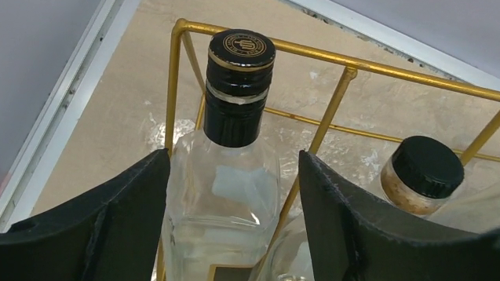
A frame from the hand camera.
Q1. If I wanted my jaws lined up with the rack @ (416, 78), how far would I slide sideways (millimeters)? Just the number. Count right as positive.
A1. +87

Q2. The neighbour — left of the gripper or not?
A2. nope

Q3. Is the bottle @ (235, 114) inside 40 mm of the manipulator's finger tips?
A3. yep

